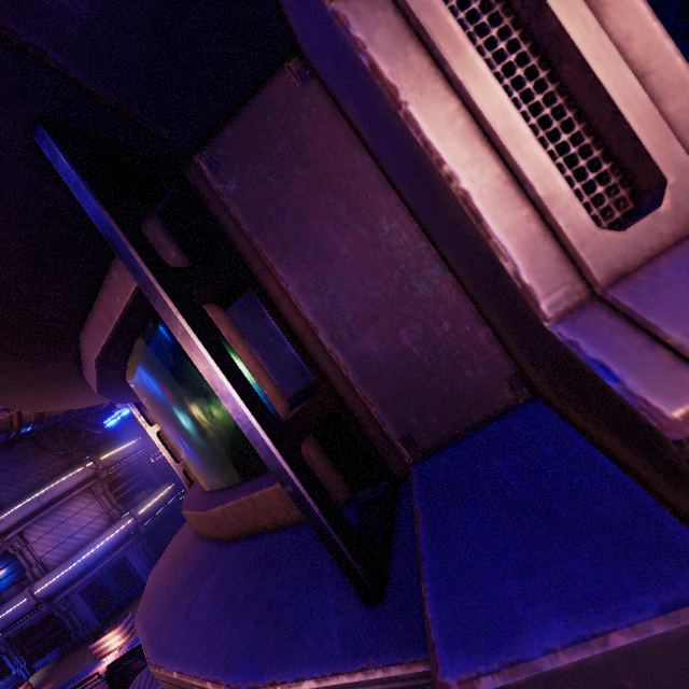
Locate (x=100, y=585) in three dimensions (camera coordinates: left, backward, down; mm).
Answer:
(15550, -21969, 15344)

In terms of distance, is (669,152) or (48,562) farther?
(48,562)

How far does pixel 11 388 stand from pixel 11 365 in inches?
15.8

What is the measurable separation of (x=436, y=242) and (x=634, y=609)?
0.83m

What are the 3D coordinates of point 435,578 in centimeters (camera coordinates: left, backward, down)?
(-20, -77, 52)

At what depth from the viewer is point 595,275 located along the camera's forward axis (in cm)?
56

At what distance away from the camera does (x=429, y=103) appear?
58cm

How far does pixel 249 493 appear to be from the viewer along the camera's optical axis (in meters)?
1.62

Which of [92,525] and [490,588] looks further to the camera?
[92,525]

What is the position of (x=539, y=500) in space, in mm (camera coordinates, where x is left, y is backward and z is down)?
(-428, -755, 341)

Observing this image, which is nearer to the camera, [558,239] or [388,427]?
[558,239]

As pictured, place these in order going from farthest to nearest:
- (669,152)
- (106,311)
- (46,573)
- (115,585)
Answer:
1. (115,585)
2. (46,573)
3. (106,311)
4. (669,152)

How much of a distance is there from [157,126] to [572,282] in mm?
1106

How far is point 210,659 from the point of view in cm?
125

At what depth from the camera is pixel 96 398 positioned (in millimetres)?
3373

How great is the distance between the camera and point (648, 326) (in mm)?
512

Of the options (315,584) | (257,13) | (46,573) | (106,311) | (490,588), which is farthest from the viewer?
(46,573)

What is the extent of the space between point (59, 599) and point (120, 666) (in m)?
11.3

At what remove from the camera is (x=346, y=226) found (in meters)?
1.03

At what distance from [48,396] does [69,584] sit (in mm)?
26813

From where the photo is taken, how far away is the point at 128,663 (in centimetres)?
1242

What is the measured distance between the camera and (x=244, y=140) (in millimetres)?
1053

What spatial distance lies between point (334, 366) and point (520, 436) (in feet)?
2.05
